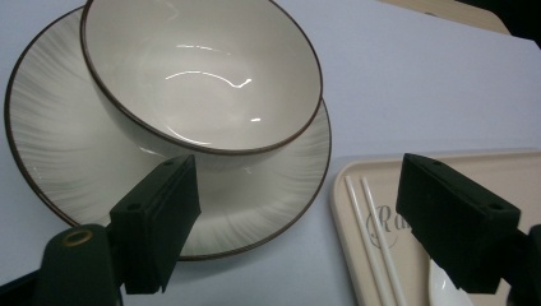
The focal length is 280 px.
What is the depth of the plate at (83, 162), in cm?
14.1
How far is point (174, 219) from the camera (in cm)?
7.6
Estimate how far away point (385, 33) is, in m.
0.340
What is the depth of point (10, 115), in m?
0.126
